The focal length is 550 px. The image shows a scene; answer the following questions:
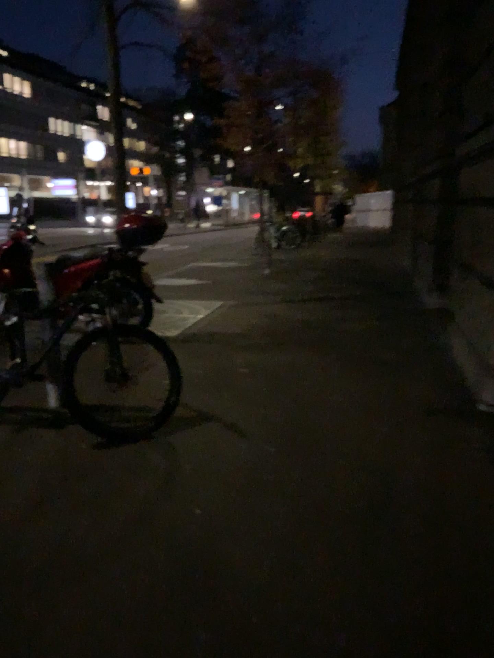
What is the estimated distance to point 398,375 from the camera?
4.13 metres

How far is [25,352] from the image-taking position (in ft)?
11.1

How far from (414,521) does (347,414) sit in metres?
1.17

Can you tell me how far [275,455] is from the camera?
2.88 m

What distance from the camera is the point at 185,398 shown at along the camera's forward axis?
146 inches

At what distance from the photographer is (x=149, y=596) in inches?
73.1

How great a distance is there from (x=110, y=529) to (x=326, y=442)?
1284 mm

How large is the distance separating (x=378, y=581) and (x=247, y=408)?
1675 millimetres

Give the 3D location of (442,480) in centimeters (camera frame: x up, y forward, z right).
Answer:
(-75, 259, 92)

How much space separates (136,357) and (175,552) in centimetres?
225

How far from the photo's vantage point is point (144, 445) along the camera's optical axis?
2992 mm

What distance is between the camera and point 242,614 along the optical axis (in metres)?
1.78

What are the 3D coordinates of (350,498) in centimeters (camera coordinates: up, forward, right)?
(-79, 245, 46)

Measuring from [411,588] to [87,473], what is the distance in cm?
156

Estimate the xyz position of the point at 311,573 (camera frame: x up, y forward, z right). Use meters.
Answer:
(-0.90, 1.98, 0.23)

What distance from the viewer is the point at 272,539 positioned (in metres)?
2.17

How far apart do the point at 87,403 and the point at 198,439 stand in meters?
0.92

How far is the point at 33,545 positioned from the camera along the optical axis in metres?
2.13
